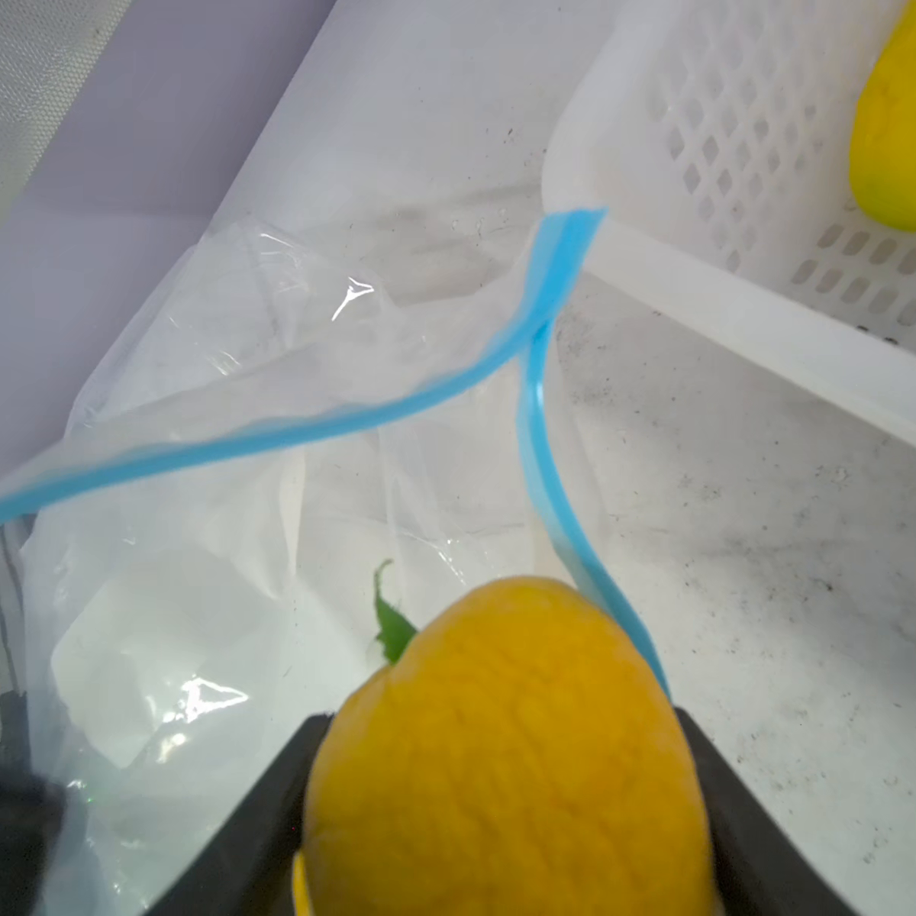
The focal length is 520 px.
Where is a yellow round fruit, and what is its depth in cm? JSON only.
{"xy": [501, 790], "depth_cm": 5.9}
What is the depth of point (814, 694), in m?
0.167
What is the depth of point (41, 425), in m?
0.510
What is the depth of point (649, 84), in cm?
14.8
